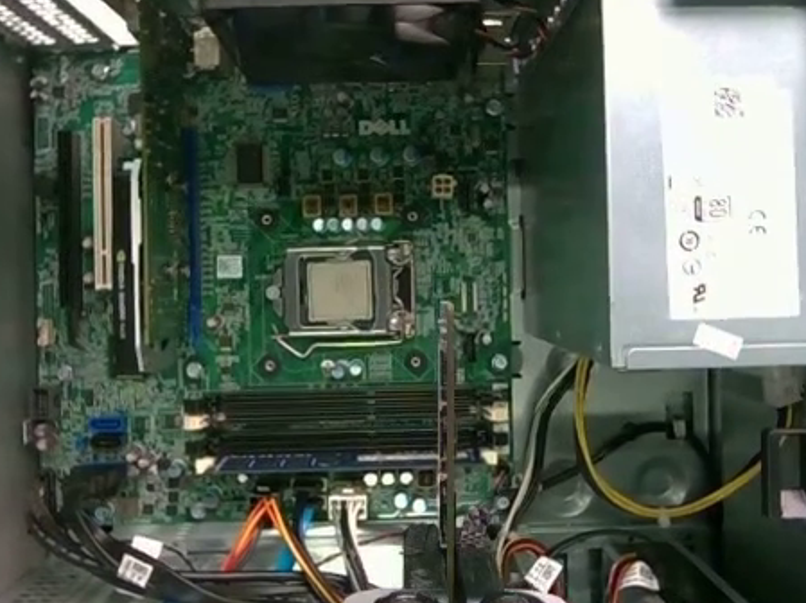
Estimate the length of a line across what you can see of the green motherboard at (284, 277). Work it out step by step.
Real size ≈ 24.2 cm
Edge pixels: (38, 277), (508, 277)
Apparent size = 508 − 38 = 470 px
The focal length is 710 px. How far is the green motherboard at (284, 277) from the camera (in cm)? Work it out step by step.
Distance from the camera = focal length × real size / apparent size = 710 × 24.2 / 470 = 36.6 cm
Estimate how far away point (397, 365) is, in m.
0.368
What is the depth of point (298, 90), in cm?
36.8
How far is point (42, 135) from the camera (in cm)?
36.4
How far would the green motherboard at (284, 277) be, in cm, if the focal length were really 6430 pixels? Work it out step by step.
Distance from the camera = focal length × real size / apparent size = 6430 × 24.2 / 470 = 331.1 cm
